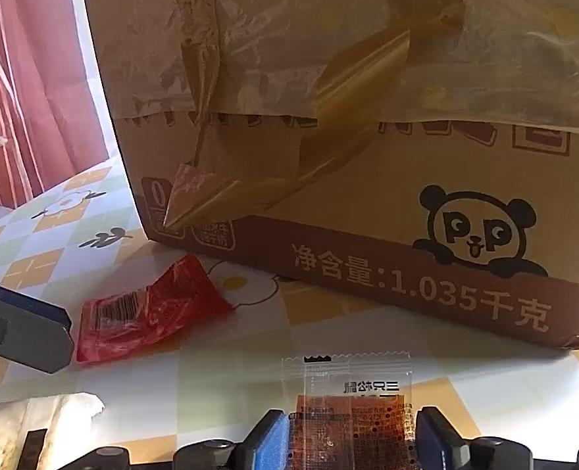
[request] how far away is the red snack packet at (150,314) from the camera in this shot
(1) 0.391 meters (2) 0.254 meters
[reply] 2
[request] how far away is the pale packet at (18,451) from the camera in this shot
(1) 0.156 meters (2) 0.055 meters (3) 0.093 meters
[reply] 1
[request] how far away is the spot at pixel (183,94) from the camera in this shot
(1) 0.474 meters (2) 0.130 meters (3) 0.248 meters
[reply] 3
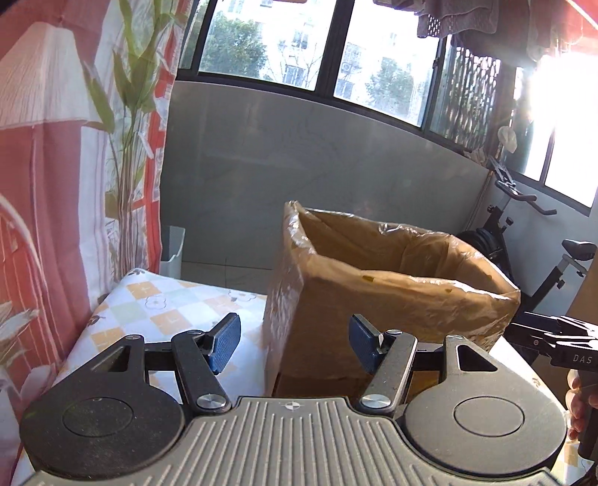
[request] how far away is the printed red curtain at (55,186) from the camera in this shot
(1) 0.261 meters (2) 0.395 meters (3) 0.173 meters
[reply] 1
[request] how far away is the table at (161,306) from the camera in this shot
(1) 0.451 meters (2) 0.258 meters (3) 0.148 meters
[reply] 1
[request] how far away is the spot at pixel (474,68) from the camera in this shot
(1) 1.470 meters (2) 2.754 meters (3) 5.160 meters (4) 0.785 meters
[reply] 1
